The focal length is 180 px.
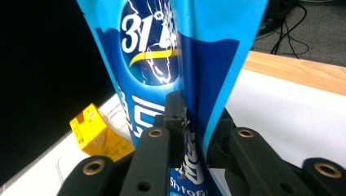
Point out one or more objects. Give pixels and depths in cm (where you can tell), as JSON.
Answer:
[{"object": "blue bag", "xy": [163, 61]}, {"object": "yellow carton", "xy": [96, 135], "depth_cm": 20.9}]

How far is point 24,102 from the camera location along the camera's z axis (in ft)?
2.984

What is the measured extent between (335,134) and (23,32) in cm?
110.4

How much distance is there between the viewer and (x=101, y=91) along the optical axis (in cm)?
115.9

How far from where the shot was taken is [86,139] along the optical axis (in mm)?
210

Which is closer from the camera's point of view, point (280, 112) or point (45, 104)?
point (280, 112)

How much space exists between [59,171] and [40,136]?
2.851 feet

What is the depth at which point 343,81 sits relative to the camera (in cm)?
27.8

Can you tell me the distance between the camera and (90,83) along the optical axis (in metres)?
1.087

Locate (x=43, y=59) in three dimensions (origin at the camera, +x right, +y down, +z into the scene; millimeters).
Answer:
(-655, -190, 888)

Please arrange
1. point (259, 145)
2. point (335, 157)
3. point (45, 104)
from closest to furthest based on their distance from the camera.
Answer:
point (259, 145), point (335, 157), point (45, 104)

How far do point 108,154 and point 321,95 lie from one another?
12.31 inches

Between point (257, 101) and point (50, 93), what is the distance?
41.68 inches

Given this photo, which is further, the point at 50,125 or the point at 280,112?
the point at 50,125

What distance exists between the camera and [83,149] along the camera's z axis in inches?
8.07

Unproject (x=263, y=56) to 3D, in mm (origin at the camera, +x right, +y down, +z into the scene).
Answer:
(194, -88, 379)

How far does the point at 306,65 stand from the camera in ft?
1.068

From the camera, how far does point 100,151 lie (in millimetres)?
223
